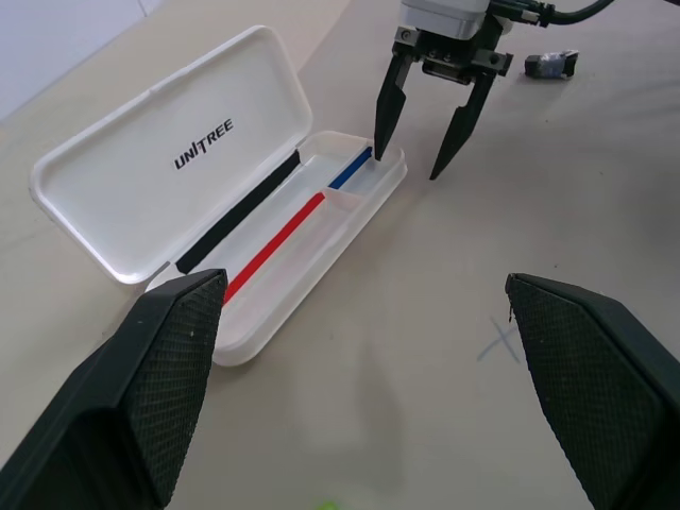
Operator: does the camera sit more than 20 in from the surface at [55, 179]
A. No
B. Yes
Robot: A
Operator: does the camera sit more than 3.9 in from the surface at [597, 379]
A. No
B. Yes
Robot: A
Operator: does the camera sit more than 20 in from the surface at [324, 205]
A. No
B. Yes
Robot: A
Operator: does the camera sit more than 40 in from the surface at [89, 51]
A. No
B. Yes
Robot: A
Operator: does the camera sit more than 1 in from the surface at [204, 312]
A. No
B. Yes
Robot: B
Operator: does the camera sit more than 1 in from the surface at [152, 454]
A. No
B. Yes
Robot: B
